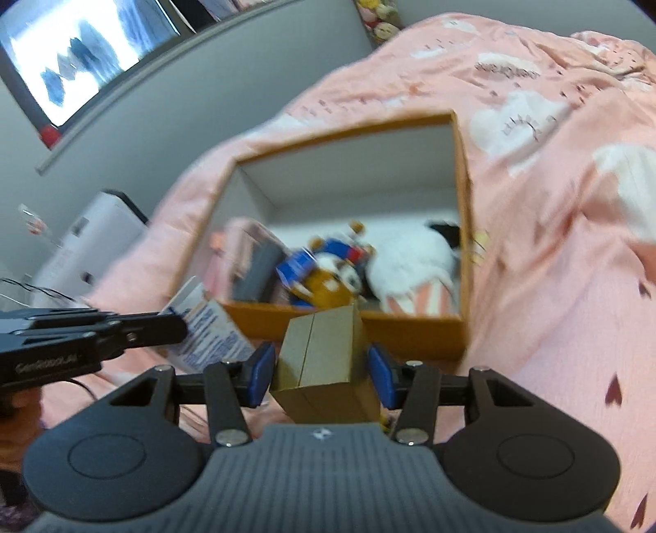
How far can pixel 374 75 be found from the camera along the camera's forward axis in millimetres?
686

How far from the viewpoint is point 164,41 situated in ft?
3.440

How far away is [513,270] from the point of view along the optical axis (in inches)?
8.40

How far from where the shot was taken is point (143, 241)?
43.9 cm

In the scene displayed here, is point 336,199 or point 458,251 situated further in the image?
point 336,199

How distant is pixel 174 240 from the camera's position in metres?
0.387

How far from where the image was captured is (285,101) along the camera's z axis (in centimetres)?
158.6

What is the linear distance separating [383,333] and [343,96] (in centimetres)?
64.1

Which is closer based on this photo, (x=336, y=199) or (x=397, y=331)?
(x=397, y=331)

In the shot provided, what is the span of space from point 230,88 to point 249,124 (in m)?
0.239

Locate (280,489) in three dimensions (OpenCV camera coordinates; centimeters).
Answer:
(-0.7, 3.4, 4.1)

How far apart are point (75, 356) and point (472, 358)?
25.4 cm

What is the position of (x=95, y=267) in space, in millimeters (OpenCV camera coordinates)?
(-640, -26, 684)

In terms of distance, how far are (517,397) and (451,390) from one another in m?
0.021

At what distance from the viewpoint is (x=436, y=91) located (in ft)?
1.686

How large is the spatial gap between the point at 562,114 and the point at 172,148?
4.909 ft

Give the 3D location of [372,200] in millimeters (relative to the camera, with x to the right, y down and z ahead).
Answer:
(65, -102, 400)

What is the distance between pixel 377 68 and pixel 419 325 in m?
0.819

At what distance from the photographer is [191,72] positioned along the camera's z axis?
116.5cm

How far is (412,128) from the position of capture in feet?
0.955

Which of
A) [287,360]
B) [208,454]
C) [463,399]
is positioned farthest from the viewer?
[287,360]

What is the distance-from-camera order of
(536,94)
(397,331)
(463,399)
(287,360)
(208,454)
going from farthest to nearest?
(536,94), (397,331), (287,360), (463,399), (208,454)

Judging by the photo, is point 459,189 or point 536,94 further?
point 536,94
